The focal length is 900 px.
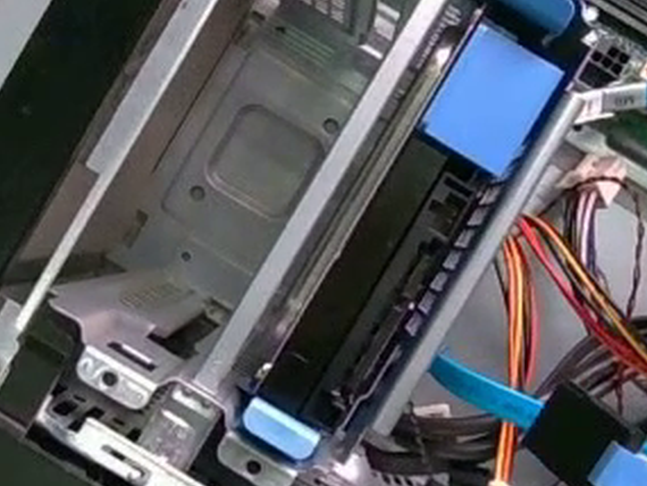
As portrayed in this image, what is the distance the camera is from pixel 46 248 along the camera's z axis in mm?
182

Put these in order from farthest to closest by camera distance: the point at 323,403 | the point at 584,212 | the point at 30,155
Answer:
1. the point at 584,212
2. the point at 323,403
3. the point at 30,155

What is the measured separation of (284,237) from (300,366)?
1.11 inches

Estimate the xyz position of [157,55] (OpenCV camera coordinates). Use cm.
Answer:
(-3.3, -3.8, 18.0)

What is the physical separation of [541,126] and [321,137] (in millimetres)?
152

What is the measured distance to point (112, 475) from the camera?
0.595ft

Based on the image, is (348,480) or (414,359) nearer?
(414,359)

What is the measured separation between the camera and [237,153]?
0.343 meters

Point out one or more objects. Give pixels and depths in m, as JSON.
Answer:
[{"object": "disk", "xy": [380, 300], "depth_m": 0.194}]

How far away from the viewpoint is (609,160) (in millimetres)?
330

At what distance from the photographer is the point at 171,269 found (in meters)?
0.343

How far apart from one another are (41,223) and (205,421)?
0.056m

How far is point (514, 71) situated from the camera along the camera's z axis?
0.620ft

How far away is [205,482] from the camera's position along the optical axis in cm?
20.5

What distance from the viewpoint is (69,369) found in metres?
0.190

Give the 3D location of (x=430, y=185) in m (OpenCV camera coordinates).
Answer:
(0.023, -0.012, 0.194)

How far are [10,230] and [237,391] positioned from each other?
2.33 inches
